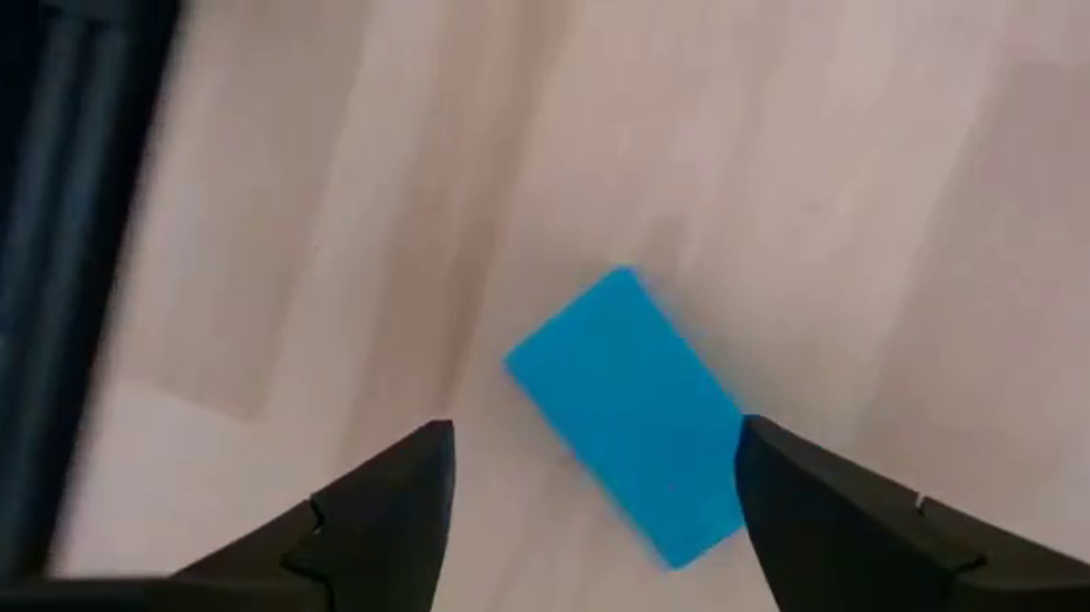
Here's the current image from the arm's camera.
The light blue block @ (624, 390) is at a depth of 137 millimeters.
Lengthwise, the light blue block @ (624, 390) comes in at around 63 millimeters.
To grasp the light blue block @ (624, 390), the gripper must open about 34 millimeters.
